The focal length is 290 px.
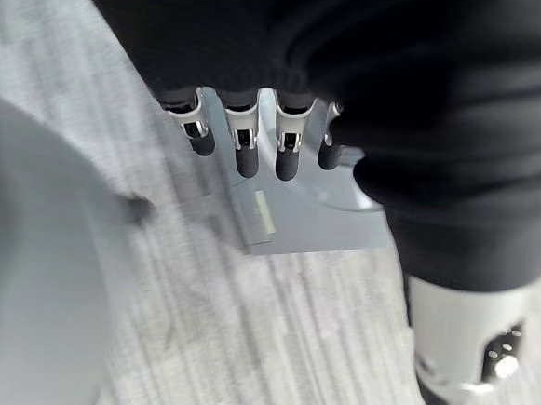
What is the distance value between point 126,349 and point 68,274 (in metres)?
0.524

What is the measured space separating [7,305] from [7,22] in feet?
2.110

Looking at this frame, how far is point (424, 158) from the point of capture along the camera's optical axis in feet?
0.189

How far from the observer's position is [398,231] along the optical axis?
0.235 feet

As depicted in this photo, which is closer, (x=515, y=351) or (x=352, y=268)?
(x=515, y=351)

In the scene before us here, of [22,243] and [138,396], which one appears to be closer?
[22,243]

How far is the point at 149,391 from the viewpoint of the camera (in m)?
0.548

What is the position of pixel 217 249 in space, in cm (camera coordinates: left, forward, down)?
(12.0, 65.4, 10.9)

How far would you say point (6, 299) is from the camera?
10.2cm

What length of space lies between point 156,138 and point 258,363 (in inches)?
22.04

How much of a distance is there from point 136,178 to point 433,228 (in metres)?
0.607

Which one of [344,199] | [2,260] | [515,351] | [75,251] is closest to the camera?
[515,351]

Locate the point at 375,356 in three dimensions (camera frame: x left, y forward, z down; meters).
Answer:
(-0.329, 0.884, 0.482)

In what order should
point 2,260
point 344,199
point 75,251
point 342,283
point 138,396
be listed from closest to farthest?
1. point 2,260
2. point 75,251
3. point 344,199
4. point 138,396
5. point 342,283

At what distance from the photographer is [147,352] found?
556mm

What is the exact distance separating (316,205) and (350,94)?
0.418 metres

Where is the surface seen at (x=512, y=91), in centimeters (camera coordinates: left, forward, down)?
(-3.9, 4.7, -1.8)

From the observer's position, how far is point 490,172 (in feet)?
0.174

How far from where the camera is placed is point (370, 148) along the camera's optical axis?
6.6 cm

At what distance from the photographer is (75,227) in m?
0.127

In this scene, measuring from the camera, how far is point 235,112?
0.136 metres

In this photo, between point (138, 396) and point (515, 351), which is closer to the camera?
point (515, 351)

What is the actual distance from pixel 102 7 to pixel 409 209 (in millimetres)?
81
